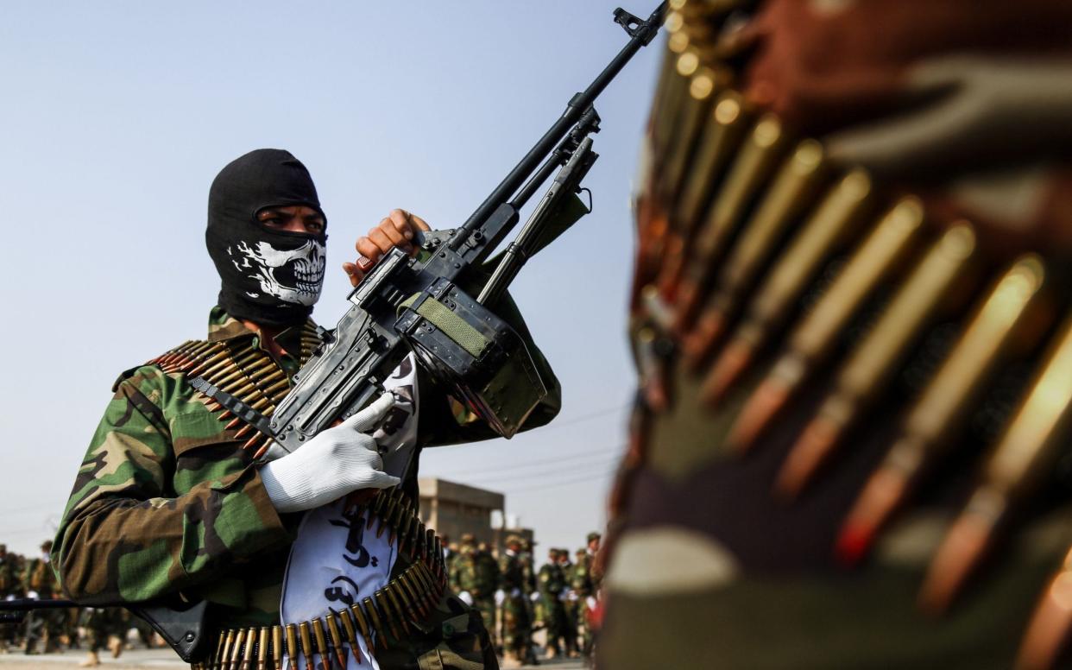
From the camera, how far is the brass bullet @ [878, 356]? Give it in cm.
Maybe 37 cm.
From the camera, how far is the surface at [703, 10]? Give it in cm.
Maybe 41 cm.
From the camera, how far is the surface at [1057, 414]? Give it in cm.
Maybe 36 cm.
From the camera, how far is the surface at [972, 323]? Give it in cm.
Maybe 37 cm.
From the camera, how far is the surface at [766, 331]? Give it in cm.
Maybe 38 cm.
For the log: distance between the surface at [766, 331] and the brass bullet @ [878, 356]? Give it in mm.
About 27 mm apart.
